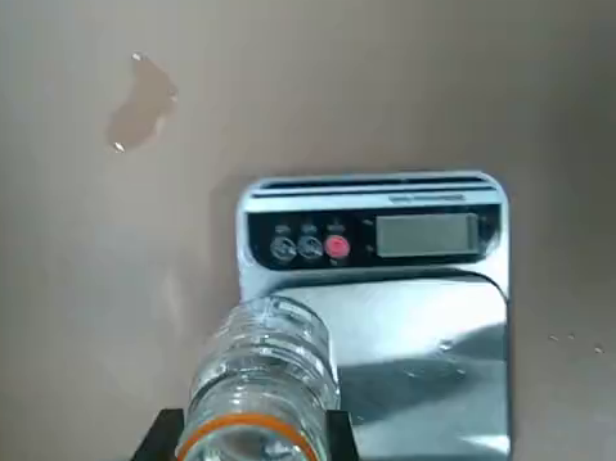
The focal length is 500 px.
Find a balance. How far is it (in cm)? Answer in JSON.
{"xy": [435, 355], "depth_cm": 27.6}
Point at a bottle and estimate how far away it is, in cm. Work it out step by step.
Pixel: (261, 382)
Endpoints: (186, 412), (326, 429)
Apparent size = sqrt((326 - 186)^2 + (429 - 412)^2) = 141 px
Real size: about 3.9 cm
Depth = focal length * real size / apparent size = 500 * 3.9 / 141 = 13.8 cm
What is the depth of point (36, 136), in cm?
28.1
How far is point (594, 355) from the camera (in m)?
0.298
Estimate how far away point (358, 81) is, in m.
0.283
